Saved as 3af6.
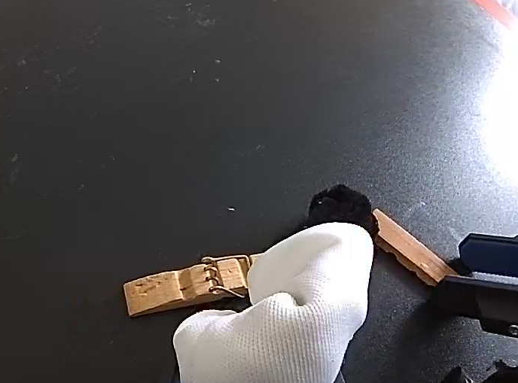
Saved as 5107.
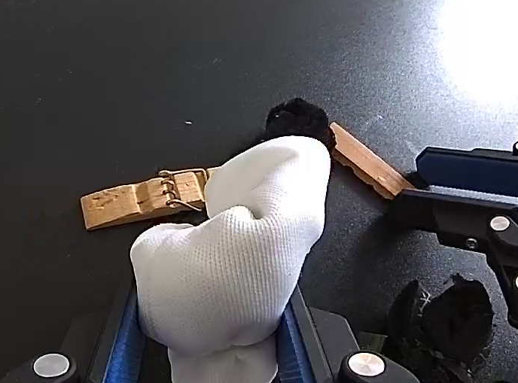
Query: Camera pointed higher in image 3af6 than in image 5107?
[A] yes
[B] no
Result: [A]
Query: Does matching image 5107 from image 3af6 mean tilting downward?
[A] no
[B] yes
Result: [B]
